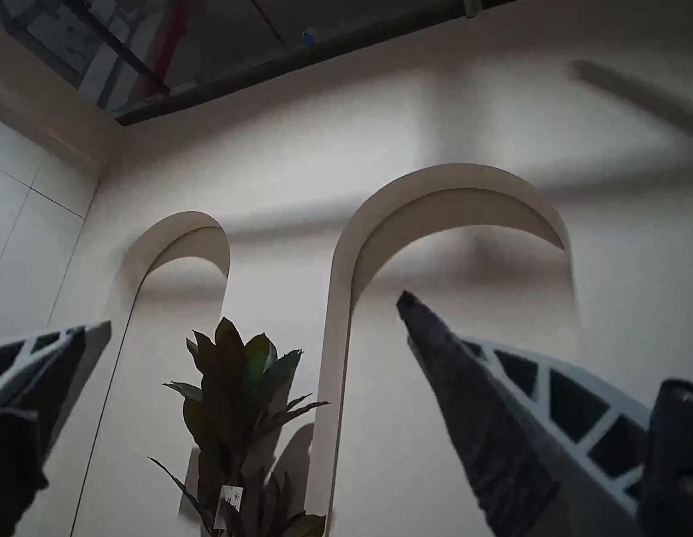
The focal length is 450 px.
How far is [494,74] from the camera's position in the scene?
1753 mm

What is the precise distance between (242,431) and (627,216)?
132.3cm

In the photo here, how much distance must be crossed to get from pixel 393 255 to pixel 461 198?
13.72 inches

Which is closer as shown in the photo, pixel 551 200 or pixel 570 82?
pixel 551 200

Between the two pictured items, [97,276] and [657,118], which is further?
[97,276]

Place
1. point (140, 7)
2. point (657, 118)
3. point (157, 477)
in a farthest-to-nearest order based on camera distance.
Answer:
point (140, 7) → point (157, 477) → point (657, 118)

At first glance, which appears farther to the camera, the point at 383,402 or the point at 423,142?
the point at 423,142

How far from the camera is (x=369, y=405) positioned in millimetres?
1663

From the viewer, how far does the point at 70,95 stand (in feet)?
7.777

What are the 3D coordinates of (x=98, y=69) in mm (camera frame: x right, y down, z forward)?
(-2158, -1736, 3421)

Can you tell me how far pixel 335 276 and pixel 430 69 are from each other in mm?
991

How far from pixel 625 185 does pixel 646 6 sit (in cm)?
81.9

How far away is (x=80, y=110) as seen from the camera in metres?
2.439

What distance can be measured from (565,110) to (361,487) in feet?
4.824

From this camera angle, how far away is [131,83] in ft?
11.481

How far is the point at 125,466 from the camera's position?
76.42 inches

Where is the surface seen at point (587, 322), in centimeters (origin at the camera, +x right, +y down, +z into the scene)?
(67.4, 15.7, 130.8)

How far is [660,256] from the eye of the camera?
50.48 inches

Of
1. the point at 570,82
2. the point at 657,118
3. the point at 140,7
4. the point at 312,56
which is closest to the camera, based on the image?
the point at 657,118

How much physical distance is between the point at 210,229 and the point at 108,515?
4.754ft

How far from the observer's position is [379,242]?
1899 mm

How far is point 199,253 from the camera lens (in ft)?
7.531

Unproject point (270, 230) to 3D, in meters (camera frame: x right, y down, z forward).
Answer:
(-0.315, -0.150, 1.903)
